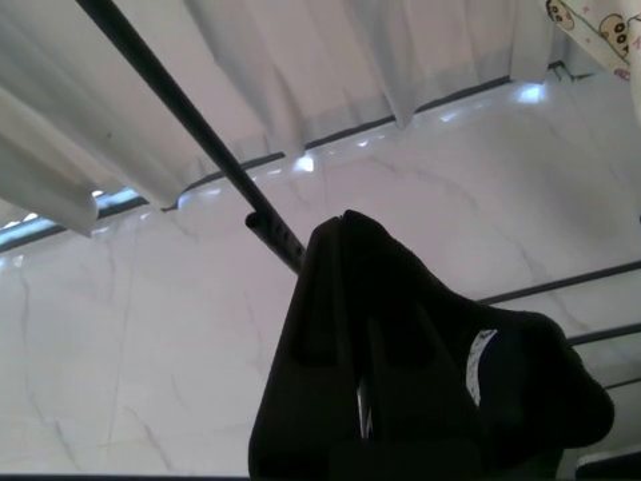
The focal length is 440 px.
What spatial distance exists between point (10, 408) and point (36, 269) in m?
0.548

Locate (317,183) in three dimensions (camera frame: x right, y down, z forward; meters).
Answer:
(-0.011, -0.197, 1.516)

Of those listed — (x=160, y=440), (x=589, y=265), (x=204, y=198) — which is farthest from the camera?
(x=204, y=198)

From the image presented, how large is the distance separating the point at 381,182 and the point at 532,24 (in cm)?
61.7

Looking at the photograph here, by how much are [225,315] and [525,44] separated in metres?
1.232

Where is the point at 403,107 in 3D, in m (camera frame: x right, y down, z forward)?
(0.273, -0.434, 1.427)

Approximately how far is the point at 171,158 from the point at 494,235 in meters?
1.133

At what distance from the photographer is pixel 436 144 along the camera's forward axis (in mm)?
1422

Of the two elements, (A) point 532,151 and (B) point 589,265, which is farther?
(A) point 532,151

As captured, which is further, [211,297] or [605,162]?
[211,297]

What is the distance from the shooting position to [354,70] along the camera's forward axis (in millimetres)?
1372

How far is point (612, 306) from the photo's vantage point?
3.423 feet

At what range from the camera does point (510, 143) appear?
4.375ft

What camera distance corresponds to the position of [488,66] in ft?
4.552

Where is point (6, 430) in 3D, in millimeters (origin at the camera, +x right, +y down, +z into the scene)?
(-1087, 659, 1449)

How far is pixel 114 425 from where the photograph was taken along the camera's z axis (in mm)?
1330

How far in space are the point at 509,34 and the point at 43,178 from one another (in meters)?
1.618

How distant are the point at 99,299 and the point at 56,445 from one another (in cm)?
49.3

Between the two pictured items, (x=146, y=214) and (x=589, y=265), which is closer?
(x=589, y=265)

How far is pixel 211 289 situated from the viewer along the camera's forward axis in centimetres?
144.2

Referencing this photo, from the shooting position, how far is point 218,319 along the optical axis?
1.383m

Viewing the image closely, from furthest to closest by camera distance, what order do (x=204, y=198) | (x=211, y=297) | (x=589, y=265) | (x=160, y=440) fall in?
(x=204, y=198)
(x=211, y=297)
(x=160, y=440)
(x=589, y=265)

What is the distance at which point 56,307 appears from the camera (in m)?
1.626
